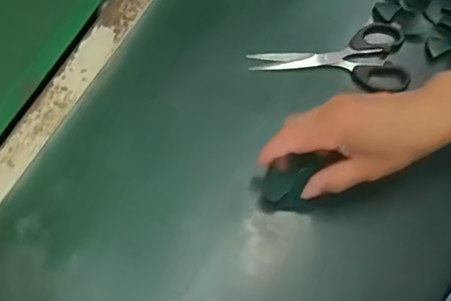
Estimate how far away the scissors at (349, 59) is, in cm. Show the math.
Edge pixels: (249, 67), (403, 68)
True size across the view ~ 14.9 cm
Size in the image = sqrt((403 - 249)**2 + (68 - 67)**2) = 154 px
Focal length ~ 520 px
Depth = focal length * true size / size in the image = 520 * 14.9 / 154 = 50.3 cm
